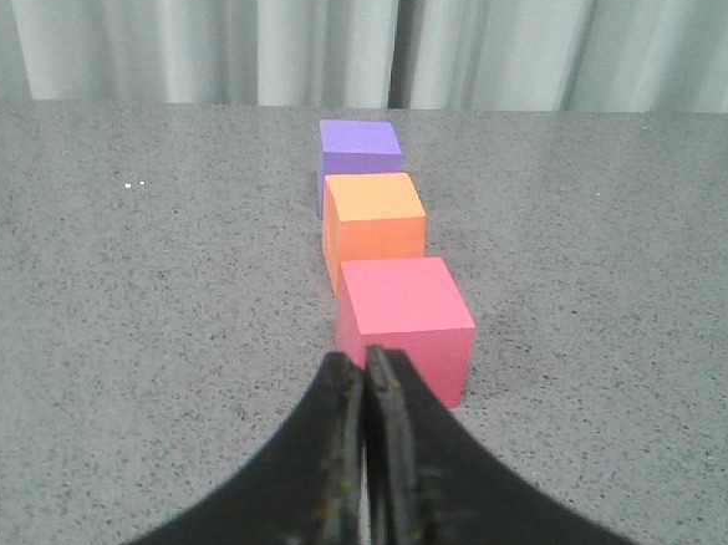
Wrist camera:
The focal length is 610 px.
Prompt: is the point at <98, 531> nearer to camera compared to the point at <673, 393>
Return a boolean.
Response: True

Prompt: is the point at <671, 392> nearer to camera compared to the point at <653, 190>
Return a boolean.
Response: True

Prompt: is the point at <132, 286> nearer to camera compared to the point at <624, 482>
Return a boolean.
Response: False

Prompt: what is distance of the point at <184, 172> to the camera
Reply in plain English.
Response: From the lens, the point at <184, 172> is about 53.3 cm away.

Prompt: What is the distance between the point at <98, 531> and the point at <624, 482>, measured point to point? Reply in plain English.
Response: The point at <98, 531> and the point at <624, 482> sit about 24.9 cm from each other.

